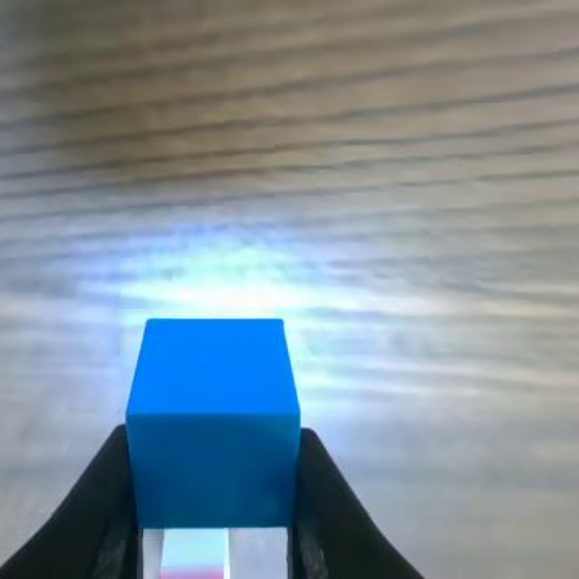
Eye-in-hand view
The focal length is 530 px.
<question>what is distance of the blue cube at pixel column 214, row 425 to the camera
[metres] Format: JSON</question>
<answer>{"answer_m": 0.08}</answer>
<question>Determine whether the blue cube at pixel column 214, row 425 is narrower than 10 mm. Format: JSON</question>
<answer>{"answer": false}</answer>
